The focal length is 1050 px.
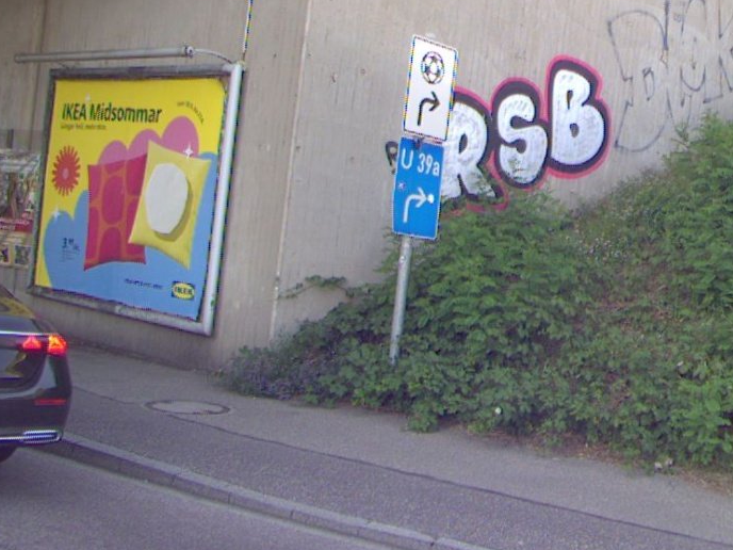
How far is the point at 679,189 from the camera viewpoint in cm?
1206

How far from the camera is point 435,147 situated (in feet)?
38.9

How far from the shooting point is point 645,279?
10688 mm

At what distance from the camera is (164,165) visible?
12.2 m

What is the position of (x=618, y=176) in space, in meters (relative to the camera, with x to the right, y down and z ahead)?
(3.32, -1.25, 13.54)

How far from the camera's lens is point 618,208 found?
12.4 m

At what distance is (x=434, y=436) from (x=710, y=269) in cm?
333

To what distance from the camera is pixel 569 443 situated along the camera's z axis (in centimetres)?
860

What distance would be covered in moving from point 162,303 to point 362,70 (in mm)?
3347

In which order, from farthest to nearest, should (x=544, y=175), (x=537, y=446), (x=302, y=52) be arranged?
(x=544, y=175)
(x=302, y=52)
(x=537, y=446)

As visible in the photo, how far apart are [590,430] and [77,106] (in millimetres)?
8013

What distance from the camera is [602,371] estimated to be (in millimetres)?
9452

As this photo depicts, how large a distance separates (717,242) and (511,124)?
2897 mm

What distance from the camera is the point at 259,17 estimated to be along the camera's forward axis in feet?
37.3

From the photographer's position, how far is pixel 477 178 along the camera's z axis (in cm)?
1216

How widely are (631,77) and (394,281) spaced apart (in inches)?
194

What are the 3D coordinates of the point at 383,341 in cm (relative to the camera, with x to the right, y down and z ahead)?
(20, 67, 1111)

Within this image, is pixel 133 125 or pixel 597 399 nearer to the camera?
pixel 597 399

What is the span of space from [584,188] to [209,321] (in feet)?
16.3

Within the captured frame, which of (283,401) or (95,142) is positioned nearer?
(283,401)

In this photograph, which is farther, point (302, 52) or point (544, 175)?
point (544, 175)

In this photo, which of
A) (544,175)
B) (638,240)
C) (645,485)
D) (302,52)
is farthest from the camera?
(544,175)

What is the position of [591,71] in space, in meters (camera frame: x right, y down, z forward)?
(2.85, -2.48, 13.09)
